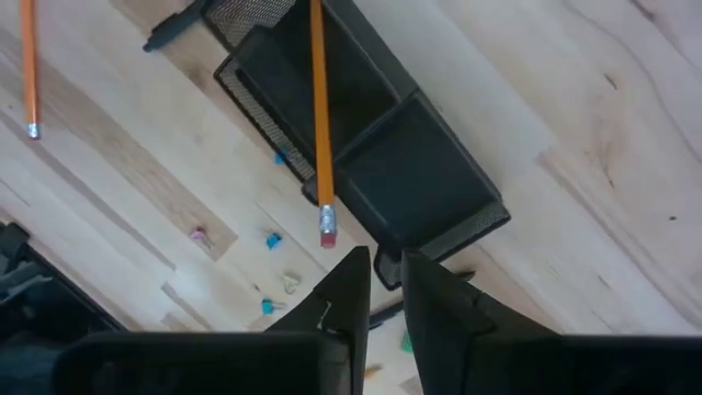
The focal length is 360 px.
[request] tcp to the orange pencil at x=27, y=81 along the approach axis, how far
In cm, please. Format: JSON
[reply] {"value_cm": 25.7}
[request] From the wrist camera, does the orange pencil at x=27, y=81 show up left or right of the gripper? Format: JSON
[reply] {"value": "left"}
